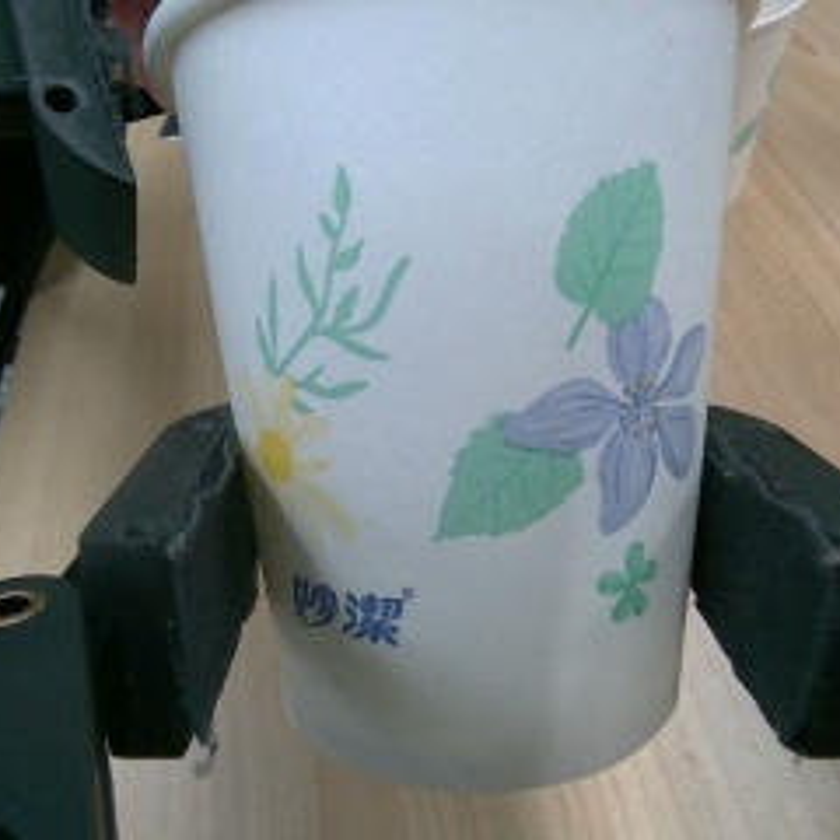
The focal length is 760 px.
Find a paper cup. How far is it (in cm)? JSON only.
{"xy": [453, 152], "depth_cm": 6.5}
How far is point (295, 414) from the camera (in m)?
0.078
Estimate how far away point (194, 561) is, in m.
0.071
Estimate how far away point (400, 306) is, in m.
0.070
